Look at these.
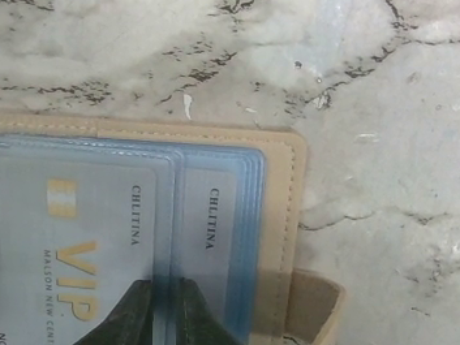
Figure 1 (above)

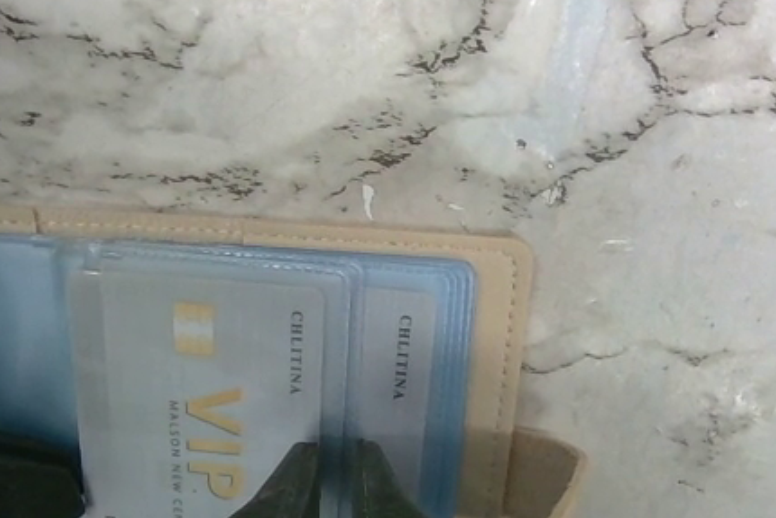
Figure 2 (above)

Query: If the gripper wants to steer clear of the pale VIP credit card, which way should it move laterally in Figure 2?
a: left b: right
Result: b
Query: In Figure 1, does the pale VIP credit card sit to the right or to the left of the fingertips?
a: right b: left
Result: b
